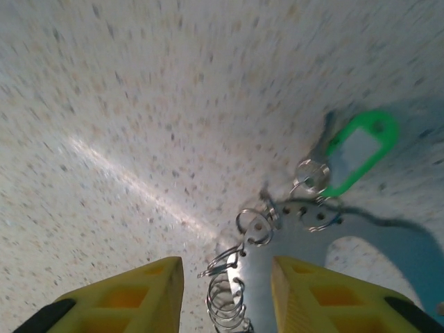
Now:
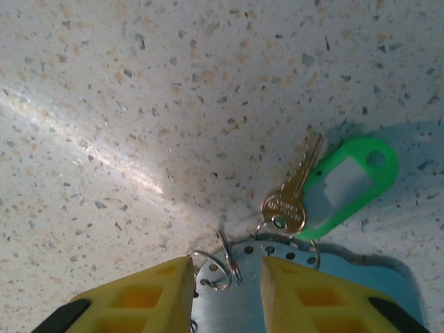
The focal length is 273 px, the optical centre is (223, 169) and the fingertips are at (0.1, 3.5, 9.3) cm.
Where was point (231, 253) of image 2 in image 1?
[272, 214]
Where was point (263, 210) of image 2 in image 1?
[297, 174]
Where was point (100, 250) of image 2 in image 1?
[172, 213]
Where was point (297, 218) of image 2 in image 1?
[322, 179]
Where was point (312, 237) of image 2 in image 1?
[335, 195]
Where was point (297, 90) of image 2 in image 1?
[315, 81]
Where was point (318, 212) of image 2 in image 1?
[338, 174]
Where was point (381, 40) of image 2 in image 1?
[371, 41]
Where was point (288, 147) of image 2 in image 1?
[312, 123]
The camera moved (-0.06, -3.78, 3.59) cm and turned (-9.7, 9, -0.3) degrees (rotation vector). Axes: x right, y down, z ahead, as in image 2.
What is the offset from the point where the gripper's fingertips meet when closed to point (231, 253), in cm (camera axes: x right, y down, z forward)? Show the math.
Match in image 1: (272, 214)
Lens distortion: small
With the camera's turn undone = (272, 214) rotated by (9.7, -9, 0.3) degrees = (228, 167)
Parallax in y = 167 - 253 = -86 px
Pixels from centre = 167 - 169 = -2 px
Depth = (focal length * move down - pixels from centre * move ahead) / parallax = (273 * (-3.78) - (-2) * 3.59) / (-86) = (-1031.94 - (-7.18)) / (-86) = -1024.76 / (-86) = 11.9 cm
Right of the camera = (x - centre x) * depth / focal length = (231 - 223) * 11.9 / 273 = 0.3 cm
Down from the camera = (y - centre y) * depth / focal length = (253 - 169) * 11.9 / 273 = 3.7 cm
From the fingertips = (right, down, depth) - fingertips = (0.3, 3.7, 11.9) - (0.1, 3.5, 9.3) = (0.2, 0.2, 2.6) cm
Between the fingers? no
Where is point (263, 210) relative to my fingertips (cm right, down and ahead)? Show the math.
Match in image 1: (297, 174)
Lens distortion: small
With the camera's turn undone = (297, 174) rotated by (9.7, -9, 0.3) degrees = (253, 128)
Parallax in y = 128 - 210 = -82 px
Pixels from centre = 128 - 169 = -41 px
Depth = (focal length * move down - pixels from centre * move ahead) / parallax = (273 * (-3.78) - (-41) * 3.59) / (-82) = (-1031.94 - (-147.19)) / (-82) = -884.75 / (-82) = 10.8 cm
Right of the camera = (x - centre x) * depth / focal length = (263 - 223) * 10.8 / 273 = 1.6 cm
Down from the camera = (y - centre y) * depth / focal length = (210 - 169) * 10.8 / 273 = 1.6 cm
From the fingertips = (right, down, depth) - fingertips = (1.6, 1.6, 10.8) - (0.1, 3.5, 9.3) = (1.5, -1.9, 1.5) cm
Between the fingers? no
